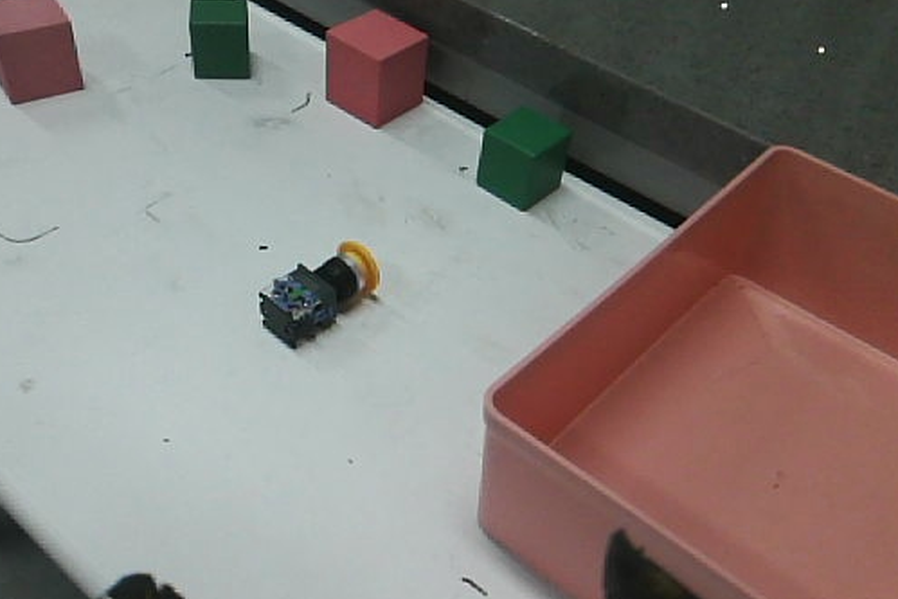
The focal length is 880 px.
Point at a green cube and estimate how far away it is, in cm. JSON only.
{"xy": [526, 144], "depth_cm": 64.7}
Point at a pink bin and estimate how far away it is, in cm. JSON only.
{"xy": [742, 411], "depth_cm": 54.8}
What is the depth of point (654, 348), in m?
0.578
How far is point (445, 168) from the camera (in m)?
0.705
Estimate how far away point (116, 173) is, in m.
0.674
